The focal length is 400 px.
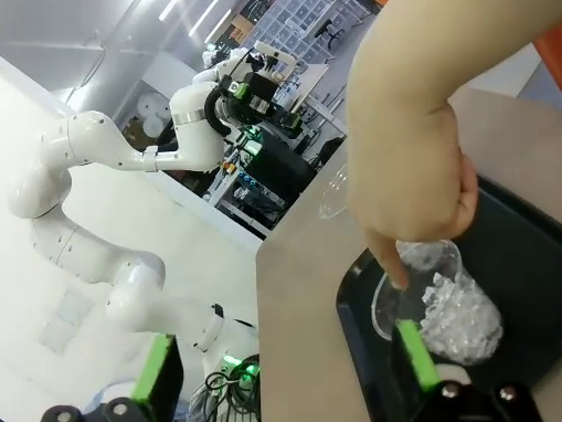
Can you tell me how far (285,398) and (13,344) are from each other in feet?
6.488

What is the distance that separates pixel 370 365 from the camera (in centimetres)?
46.1

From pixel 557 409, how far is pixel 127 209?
156.6cm

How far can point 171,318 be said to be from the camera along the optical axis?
0.862m

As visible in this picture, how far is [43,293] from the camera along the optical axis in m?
1.815

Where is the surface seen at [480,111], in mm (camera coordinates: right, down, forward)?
(329, -161, 591)

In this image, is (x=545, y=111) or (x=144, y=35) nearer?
(x=545, y=111)

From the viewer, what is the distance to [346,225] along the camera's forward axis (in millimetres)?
810

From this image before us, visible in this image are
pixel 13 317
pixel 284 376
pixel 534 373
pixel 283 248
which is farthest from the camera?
pixel 13 317

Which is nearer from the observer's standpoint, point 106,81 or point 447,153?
point 447,153

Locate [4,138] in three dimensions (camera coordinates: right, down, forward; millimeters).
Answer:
(-1104, -296, 1337)

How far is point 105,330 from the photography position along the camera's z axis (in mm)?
2029

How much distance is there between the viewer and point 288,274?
0.920m

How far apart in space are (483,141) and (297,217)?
25.30 inches

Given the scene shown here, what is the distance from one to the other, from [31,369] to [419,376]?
2.514 metres

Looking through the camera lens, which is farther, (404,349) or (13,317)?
(13,317)

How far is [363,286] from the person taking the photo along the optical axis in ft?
1.948

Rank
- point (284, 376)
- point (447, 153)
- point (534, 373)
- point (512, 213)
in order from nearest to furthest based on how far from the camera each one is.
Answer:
point (447, 153), point (534, 373), point (512, 213), point (284, 376)

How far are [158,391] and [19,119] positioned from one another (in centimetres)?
162.4

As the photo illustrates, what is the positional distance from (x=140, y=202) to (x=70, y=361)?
1241 millimetres

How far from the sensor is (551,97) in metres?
1.687

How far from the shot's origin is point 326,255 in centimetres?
80.3

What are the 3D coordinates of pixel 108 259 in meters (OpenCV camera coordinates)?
(-0.400, 0.113, 0.875)
